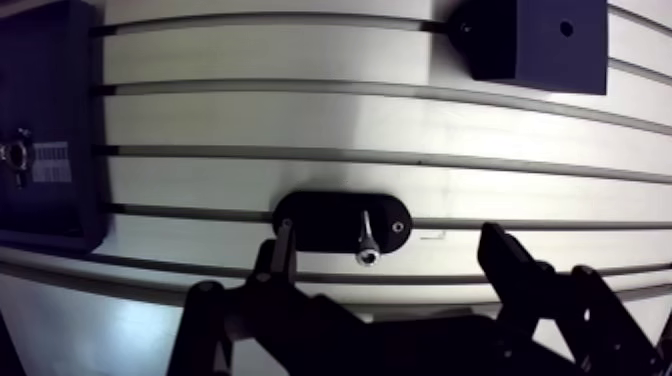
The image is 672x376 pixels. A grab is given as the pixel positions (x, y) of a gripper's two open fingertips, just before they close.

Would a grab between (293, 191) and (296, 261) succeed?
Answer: No

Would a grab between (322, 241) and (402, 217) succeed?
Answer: Yes

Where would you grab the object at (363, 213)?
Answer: [[366, 276], [370, 188]]

